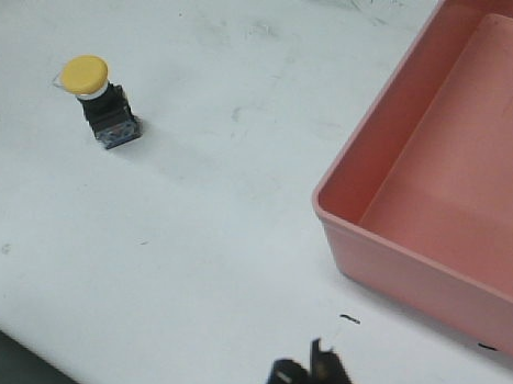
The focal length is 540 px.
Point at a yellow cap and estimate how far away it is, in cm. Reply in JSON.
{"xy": [85, 74], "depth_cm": 42.2}
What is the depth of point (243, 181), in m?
0.46
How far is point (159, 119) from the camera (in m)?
0.49
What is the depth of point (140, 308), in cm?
41.4
